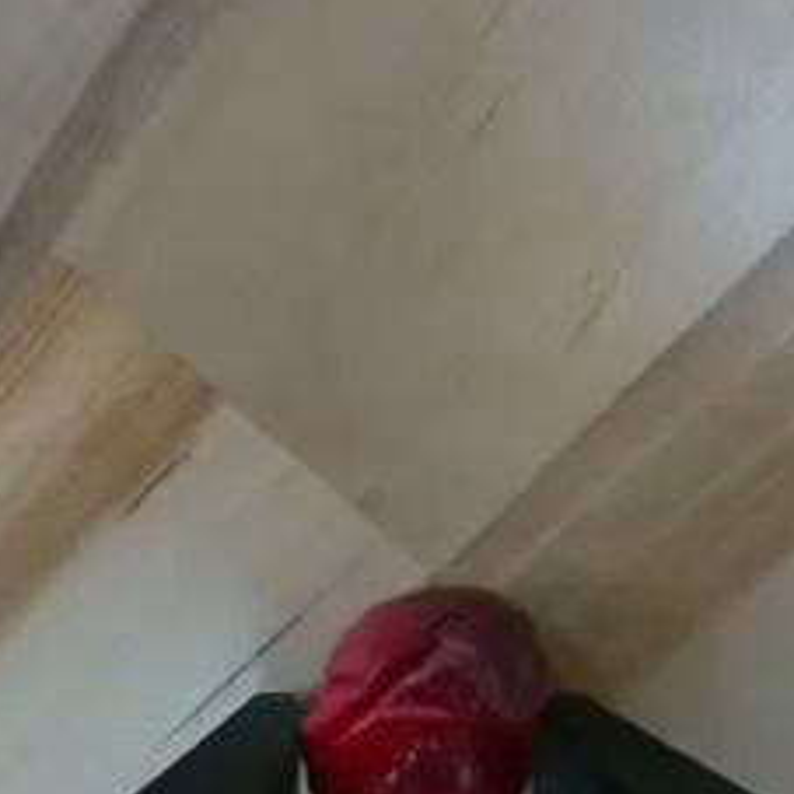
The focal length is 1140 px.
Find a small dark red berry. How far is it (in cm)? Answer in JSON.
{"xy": [421, 718], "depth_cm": 9.2}
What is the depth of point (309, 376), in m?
0.096
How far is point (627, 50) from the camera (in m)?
0.084
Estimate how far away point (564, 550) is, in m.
0.100
